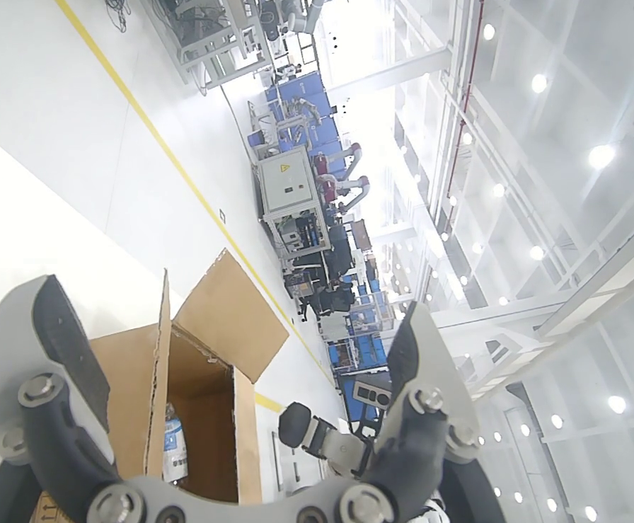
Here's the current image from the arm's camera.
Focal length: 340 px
Depth of the spot at <516, 400> from the viewer (m)? Answer: 7.0 m
How far away does the spot at <22, 62> sit from the point where this was shot (m)? Answer: 1.2 m
Compute the depth of the spot at <362, 441> in camera coordinates. In m, please. Answer: 0.5 m
